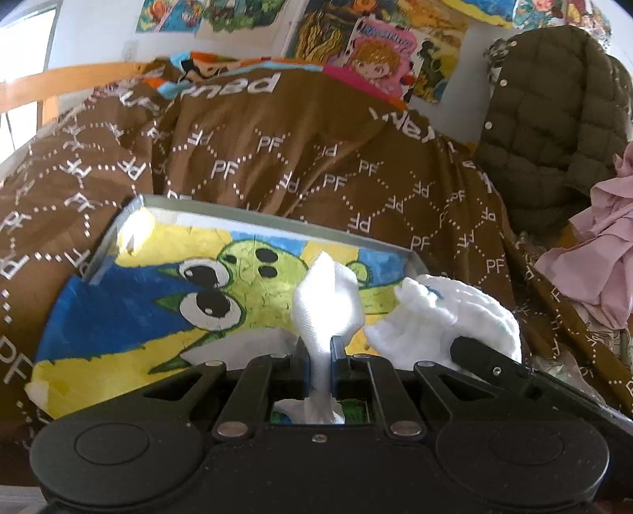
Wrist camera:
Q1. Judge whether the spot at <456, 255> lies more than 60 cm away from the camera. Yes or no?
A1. No

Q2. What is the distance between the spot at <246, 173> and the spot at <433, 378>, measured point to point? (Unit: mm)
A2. 343 mm

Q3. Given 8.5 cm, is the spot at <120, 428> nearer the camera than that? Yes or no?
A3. Yes

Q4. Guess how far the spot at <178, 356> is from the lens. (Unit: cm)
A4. 19.8 cm

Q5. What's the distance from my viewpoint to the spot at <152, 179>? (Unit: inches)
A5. 12.6 in

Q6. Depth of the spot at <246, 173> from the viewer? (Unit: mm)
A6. 357 mm

